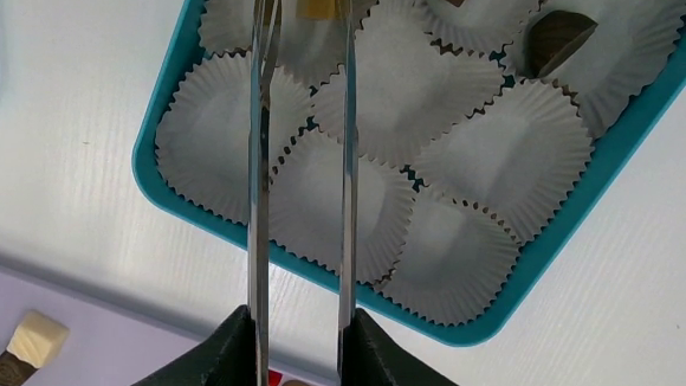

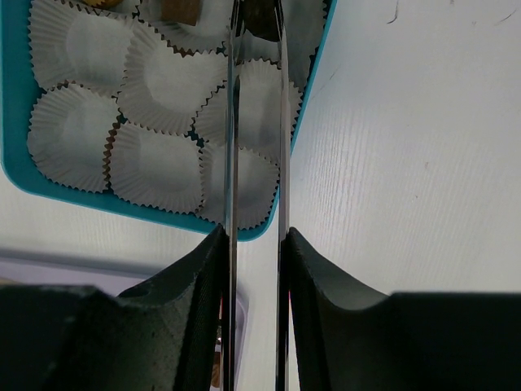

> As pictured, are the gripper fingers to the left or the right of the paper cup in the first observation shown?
Right
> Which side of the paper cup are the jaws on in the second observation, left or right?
Right
